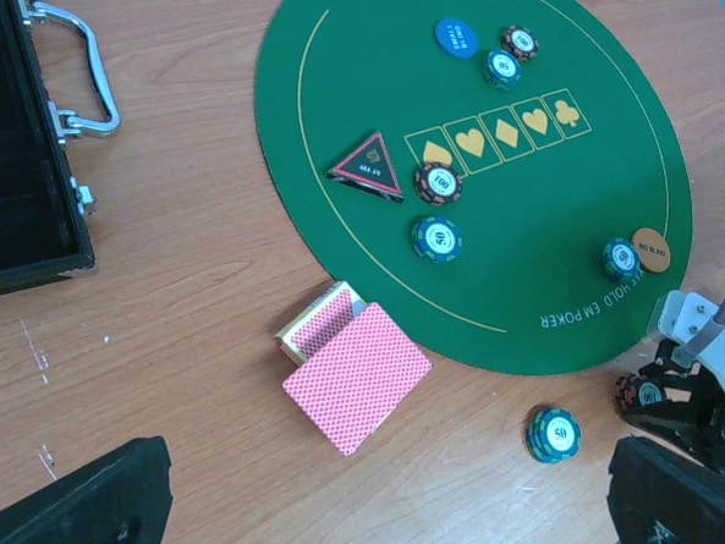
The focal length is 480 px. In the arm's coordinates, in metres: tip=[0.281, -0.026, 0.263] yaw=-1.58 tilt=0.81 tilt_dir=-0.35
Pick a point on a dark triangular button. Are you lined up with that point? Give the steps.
Dark triangular button: pixel (364, 170)
Where the gripper would land, going straight down: (266, 457)
Error right in the image ≈ 0.062 m
Error up in the image ≈ 0.227 m
Image right, in the arm's axes = (cos(yaw), sin(yaw)) = (cos(-1.58), sin(-1.58)) = (-0.009, -1.000)
Image up, in the arm's axes = (-sin(yaw), cos(yaw)) = (1.000, -0.009)
Move = error right * image right + error up * image up = 0.062 * (-0.009, -1.000) + 0.227 * (1.000, -0.009) = (0.226, -0.064) m
New position = tip + move = (0.281, -0.026) + (0.226, -0.064) = (0.507, -0.090) m
Distance to move = sqrt(0.226^2 + (-0.064)^2) = 0.235 m
Lined up (within 0.02 m)? 0.235 >= 0.02, so no
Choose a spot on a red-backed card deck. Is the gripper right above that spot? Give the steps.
Red-backed card deck: pixel (355, 382)
Where the gripper would land, going straight down: (266, 457)
Error right in the image ≈ 0.052 m
Error up in the image ≈ 0.049 m
Image right, in the arm's axes = (cos(yaw), sin(yaw)) = (cos(-1.58), sin(-1.58)) = (-0.009, -1.000)
Image up, in the arm's axes = (-sin(yaw), cos(yaw)) = (1.000, -0.009)
Move = error right * image right + error up * image up = 0.052 * (-0.009, -1.000) + 0.049 * (1.000, -0.009) = (0.049, -0.052) m
New position = tip + move = (0.281, -0.026) + (0.049, -0.052) = (0.330, -0.078) m
Distance to move = sqrt(0.049^2 + (-0.052)^2) = 0.071 m
Lined up (within 0.02 m)? 0.071 >= 0.02, so no
